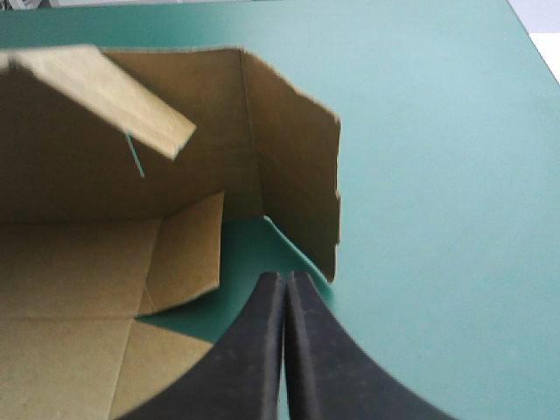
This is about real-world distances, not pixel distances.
The vector from pixel (130, 387) to pixel (353, 286) has a length of 7 in.
Seen from the camera, of pixel (385, 289) and pixel (415, 50) the further one is pixel (415, 50).
The camera is separated from pixel (130, 387) by 12 in.
Pixel (172, 189) and pixel (415, 50) sit about 15 in from each other.
Looking through the camera, pixel (475, 249) is about 15 in away.
The distance separating pixel (385, 289) and pixel (209, 195) is roughly 7 in.
